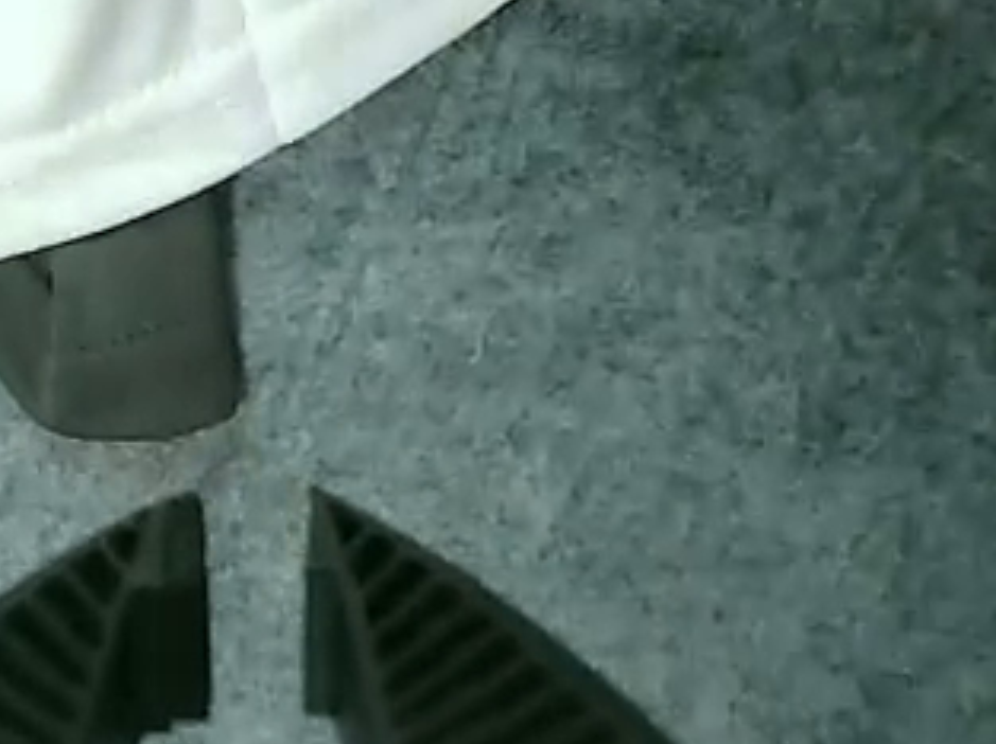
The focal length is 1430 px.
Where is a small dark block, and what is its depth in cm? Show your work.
Location: (106, 332)
Endpoints: (83, 240), (152, 441)
Apparent span = √((152 - 83)² + (441 - 240)²) = 213 px
Real span ≈ 3.5 cm
Depth = focal length · real span / apparent span = 1430 · 3.5 / 213 = 23.5 cm
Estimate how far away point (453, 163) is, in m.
0.227
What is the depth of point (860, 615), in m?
0.239
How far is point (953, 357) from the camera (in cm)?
23.1
